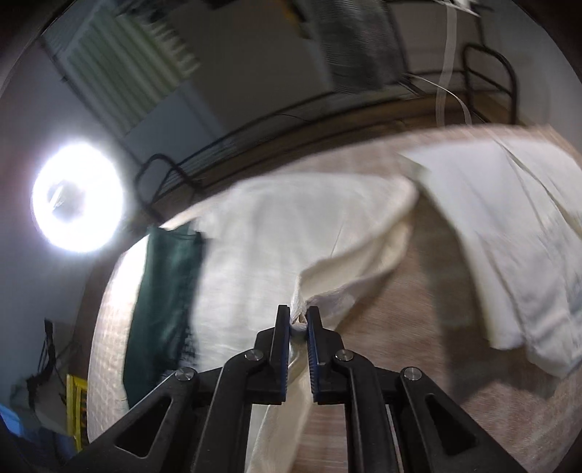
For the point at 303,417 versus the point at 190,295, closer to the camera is the point at 303,417.
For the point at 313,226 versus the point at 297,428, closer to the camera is the point at 297,428.
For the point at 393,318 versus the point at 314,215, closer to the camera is the point at 393,318.
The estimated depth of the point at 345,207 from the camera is 21.9 centimetres.
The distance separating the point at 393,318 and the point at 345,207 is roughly 11.8 centimetres.
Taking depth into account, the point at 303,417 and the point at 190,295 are 19.2 centimetres apart.
